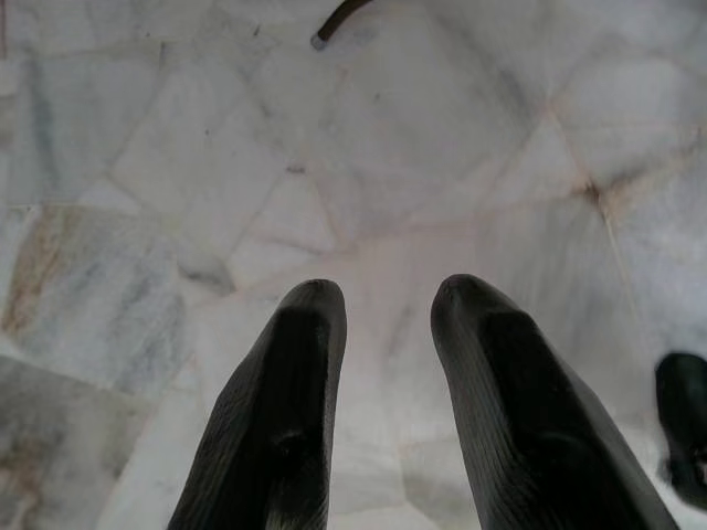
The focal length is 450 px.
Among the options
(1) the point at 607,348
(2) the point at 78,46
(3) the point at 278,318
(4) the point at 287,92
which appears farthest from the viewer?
(2) the point at 78,46

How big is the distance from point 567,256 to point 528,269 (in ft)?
0.19

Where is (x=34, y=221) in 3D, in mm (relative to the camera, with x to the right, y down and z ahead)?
(-658, -95, 913)

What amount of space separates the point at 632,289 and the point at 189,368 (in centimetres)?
72.1

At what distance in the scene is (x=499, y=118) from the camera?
2.324ft

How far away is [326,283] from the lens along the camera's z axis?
10.7cm

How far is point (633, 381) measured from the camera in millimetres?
619

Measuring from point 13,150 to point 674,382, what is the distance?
4.140 ft

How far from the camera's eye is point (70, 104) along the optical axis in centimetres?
91.4

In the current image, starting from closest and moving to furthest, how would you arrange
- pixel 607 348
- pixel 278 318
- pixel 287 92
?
pixel 278 318
pixel 607 348
pixel 287 92

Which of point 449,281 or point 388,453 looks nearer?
point 449,281

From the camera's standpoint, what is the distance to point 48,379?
0.87m

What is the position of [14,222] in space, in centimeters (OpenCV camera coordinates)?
(-70.7, -9.4, 92.5)

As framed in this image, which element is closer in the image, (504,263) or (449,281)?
(449,281)

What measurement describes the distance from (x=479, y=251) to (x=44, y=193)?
2.833 feet

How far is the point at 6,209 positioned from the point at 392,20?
866mm

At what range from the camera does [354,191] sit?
753mm

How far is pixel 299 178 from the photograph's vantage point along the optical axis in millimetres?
784

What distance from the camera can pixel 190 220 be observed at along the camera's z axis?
2.735 feet

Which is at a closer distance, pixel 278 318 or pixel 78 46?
pixel 278 318

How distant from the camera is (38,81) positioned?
93.7 cm

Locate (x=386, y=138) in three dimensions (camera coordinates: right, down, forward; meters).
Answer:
(0.048, -0.215, 0.752)

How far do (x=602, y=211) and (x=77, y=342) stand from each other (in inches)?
37.37
